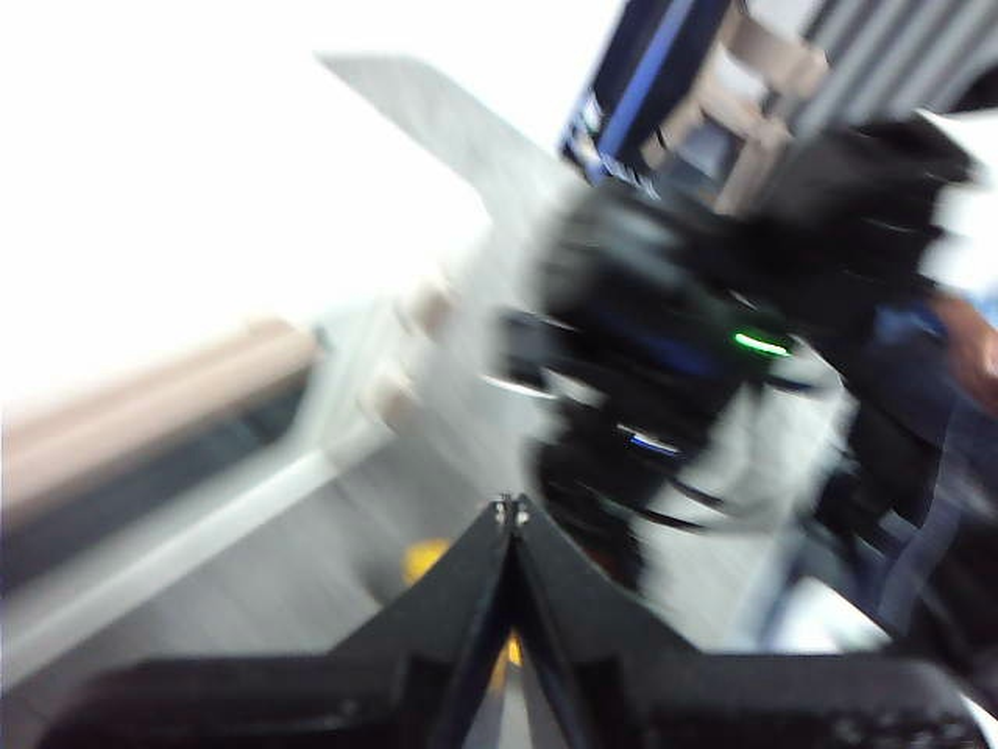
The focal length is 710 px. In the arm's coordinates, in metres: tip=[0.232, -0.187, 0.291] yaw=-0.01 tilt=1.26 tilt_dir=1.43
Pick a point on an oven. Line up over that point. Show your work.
Oven: at (173, 423)
Where the gripper would land: (387, 748)
Offset right in the picture ≈ -0.080 m
Offset up in the picture ≈ 0.090 m
Picture right, in the arm's axes = (cos(yaw), sin(yaw)) = (cos(-0.01), sin(-0.01)) = (1.000, -0.010)
Picture up, in the arm's axes = (-sin(yaw), cos(yaw)) = (0.010, 1.000)
Move = offset right · picture right + offset up · picture up = -0.080 · (1.000, -0.010) + 0.090 · (0.010, 1.000) = (-0.079, 0.091) m
Target = tip + move = (0.232, -0.187) + (-0.079, 0.091) = (0.153, -0.096) m
Length of the move = √((-0.079)² + 0.091²) = 0.121 m
Lined up to begin with (within 0.02 m)? 0.121 ≥ 0.02, so no
